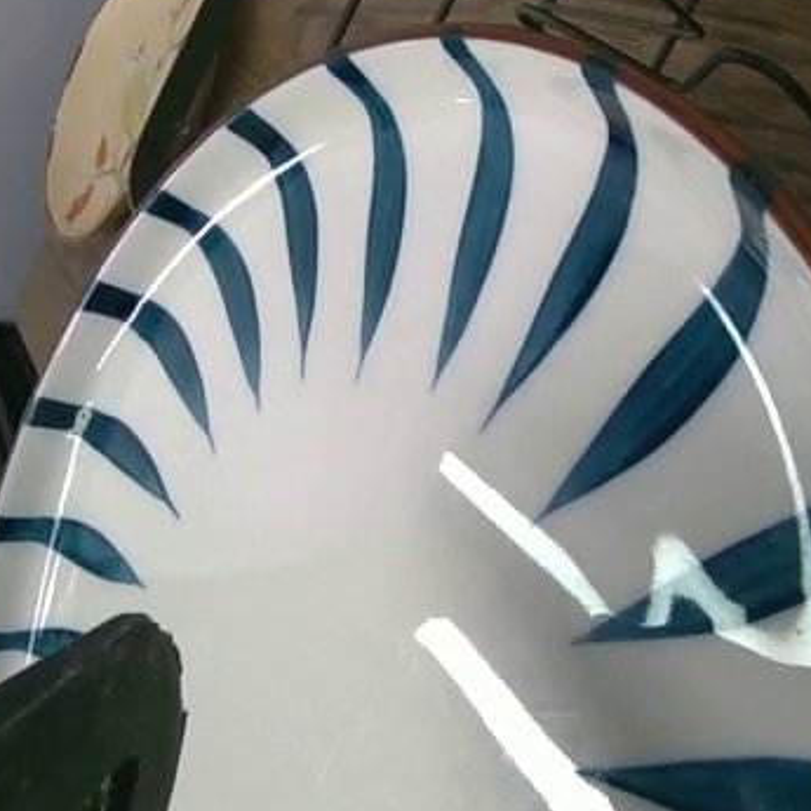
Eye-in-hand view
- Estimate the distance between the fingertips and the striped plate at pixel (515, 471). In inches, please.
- 1.7in
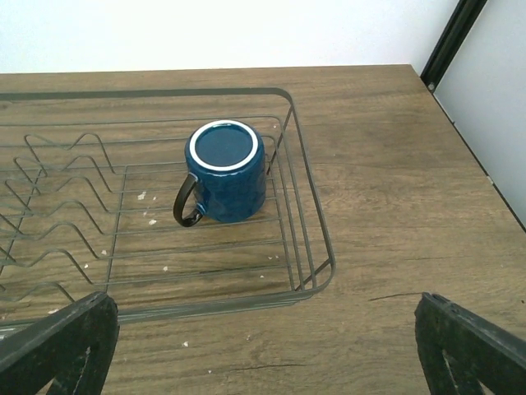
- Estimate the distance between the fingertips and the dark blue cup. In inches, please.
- 9.9in
